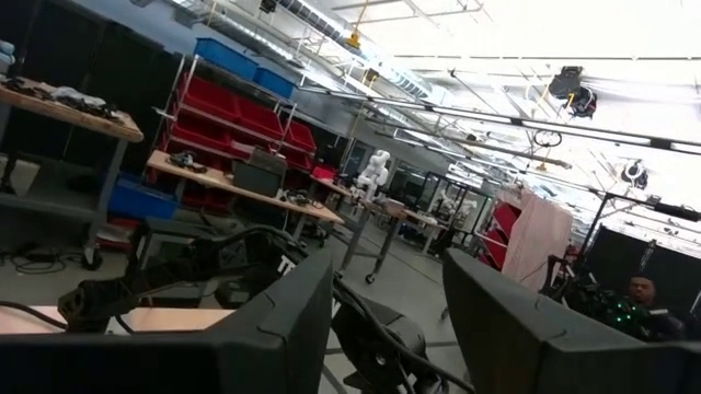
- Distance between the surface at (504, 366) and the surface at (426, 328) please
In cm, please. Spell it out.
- three hundred seventy-six centimetres
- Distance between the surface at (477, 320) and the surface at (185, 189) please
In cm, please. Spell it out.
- three hundred fifty centimetres
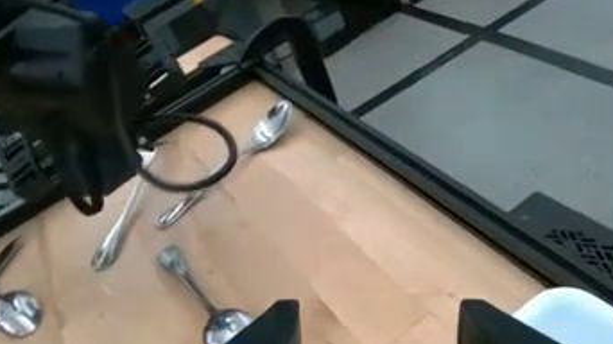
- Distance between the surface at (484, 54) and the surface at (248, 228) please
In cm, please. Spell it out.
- one hundred eighty-six centimetres
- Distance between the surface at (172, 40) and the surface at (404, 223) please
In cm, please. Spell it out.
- two hundred eight centimetres
